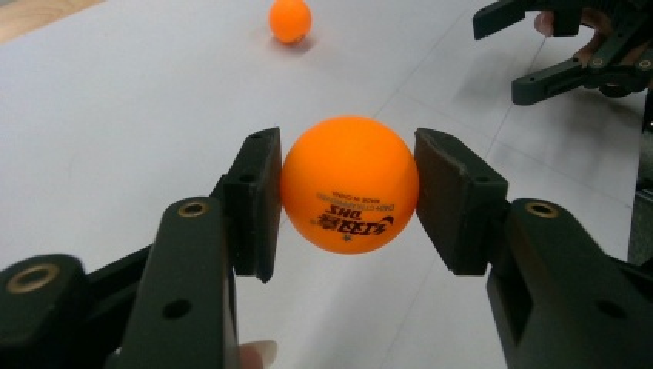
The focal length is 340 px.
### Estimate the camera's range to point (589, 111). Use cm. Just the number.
31.1

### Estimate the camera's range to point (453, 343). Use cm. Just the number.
18.4

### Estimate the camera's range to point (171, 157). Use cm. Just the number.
23.5

